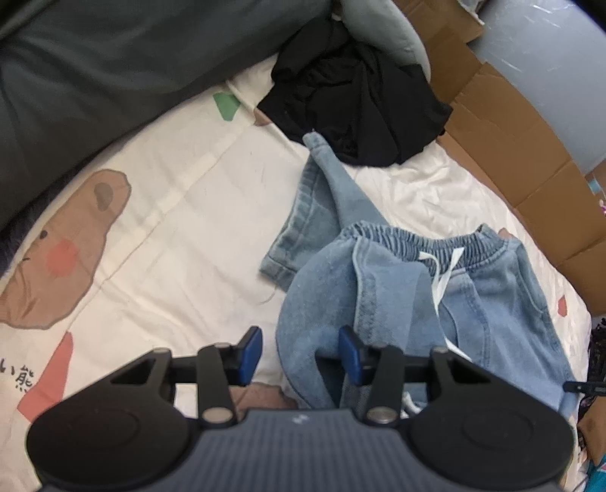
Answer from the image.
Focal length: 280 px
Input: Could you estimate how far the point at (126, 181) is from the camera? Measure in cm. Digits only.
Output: 24.6
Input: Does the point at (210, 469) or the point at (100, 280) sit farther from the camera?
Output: point at (100, 280)
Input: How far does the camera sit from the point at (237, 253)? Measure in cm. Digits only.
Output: 25.0
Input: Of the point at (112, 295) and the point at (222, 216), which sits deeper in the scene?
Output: point at (222, 216)
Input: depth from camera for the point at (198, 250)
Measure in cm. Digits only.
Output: 24.2
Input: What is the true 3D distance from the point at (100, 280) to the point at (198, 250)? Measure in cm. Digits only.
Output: 9.7
